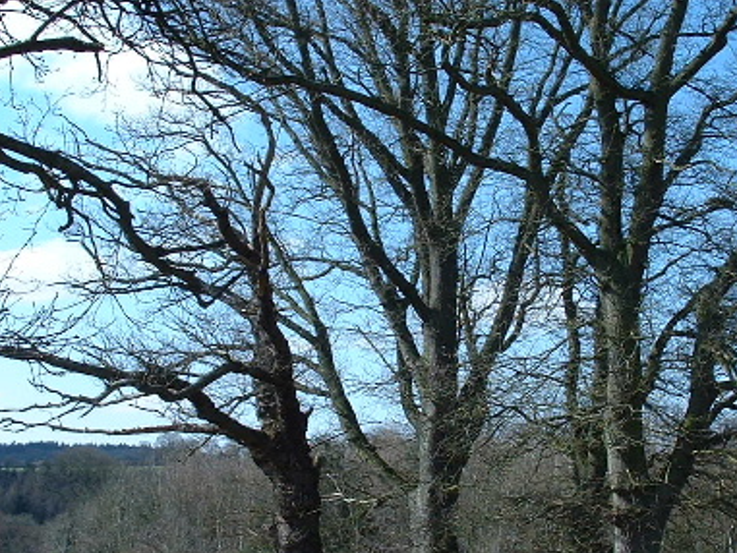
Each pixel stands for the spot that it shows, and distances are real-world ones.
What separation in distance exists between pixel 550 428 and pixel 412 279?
6.56m

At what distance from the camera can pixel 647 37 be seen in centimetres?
1853

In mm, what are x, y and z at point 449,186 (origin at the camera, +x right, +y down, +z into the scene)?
(1498, -1654, 22002)

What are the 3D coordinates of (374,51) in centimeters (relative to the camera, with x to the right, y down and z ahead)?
(10, -373, 1988)

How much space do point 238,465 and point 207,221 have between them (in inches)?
1368

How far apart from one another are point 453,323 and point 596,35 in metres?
5.95

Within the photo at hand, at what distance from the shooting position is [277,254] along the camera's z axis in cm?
2189

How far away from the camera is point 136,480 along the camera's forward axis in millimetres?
66356

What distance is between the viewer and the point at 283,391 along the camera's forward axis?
2048 cm

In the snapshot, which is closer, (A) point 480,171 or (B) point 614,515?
(B) point 614,515

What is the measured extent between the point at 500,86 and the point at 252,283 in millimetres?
5370

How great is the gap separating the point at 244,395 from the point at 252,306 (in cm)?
175

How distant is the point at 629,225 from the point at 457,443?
167 inches

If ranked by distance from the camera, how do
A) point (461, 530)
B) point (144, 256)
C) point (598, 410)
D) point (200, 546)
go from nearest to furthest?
1. point (144, 256)
2. point (598, 410)
3. point (461, 530)
4. point (200, 546)

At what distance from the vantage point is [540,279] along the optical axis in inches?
690

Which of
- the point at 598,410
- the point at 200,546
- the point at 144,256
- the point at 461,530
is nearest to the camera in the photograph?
the point at 144,256

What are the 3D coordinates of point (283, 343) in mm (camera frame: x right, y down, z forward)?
(-1453, 1142, 20376)

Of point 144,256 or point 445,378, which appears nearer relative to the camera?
point 144,256

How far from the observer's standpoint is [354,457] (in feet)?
83.6

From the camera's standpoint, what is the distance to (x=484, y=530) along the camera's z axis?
68.8 feet

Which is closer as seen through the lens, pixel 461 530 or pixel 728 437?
pixel 728 437

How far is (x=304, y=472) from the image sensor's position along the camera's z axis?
69.1ft

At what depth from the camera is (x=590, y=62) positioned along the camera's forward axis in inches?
661
